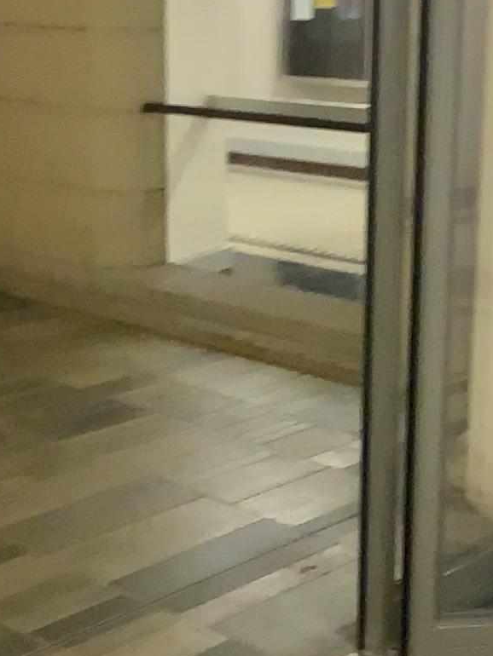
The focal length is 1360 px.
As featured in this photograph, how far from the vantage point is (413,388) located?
113 inches

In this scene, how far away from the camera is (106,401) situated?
4.96 meters

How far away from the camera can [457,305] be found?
2.83 meters

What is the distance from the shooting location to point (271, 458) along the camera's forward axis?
441 centimetres

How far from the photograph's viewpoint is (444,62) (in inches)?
106
